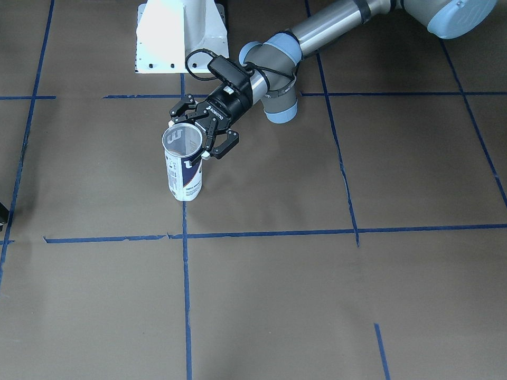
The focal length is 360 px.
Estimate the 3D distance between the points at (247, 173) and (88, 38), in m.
0.623
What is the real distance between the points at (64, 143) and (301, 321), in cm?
70.1
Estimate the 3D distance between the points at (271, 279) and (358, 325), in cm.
20.1
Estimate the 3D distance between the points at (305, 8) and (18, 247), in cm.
106.9
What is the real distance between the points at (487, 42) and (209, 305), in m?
1.170
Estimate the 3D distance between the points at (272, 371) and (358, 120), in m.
0.673
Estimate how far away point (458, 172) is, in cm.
93.1
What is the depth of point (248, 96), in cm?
71.6
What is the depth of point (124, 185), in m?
0.881
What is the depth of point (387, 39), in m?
1.122
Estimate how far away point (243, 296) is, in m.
0.786
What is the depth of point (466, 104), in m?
1.027
